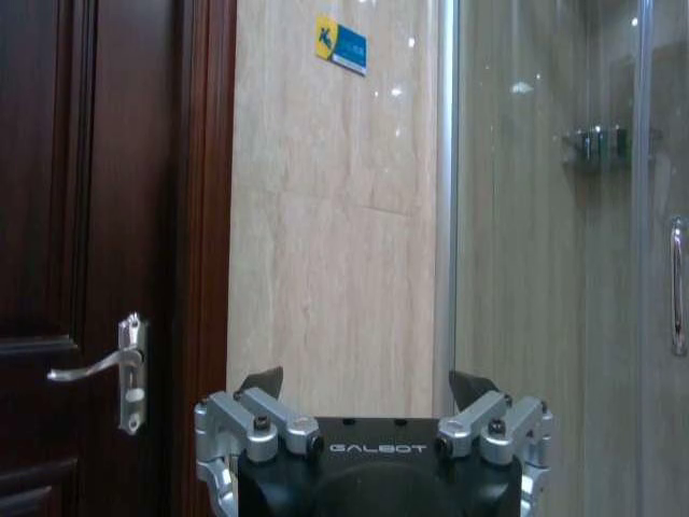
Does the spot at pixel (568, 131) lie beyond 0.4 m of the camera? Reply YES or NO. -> YES
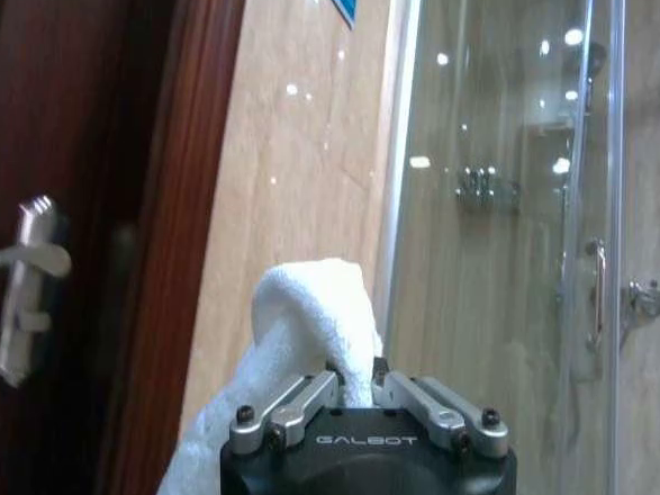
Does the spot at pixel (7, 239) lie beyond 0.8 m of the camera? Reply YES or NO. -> NO
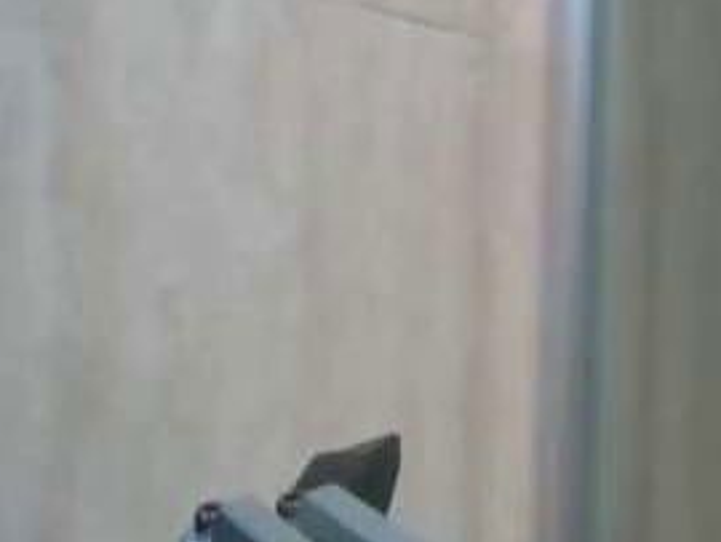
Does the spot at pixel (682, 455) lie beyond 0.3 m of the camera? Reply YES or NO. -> YES
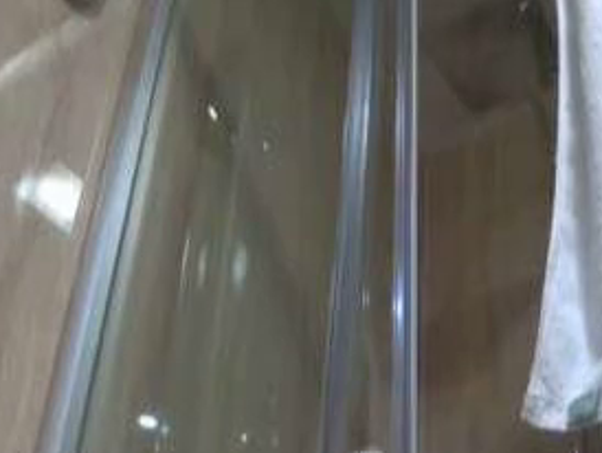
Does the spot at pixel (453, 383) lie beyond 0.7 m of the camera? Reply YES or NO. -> YES
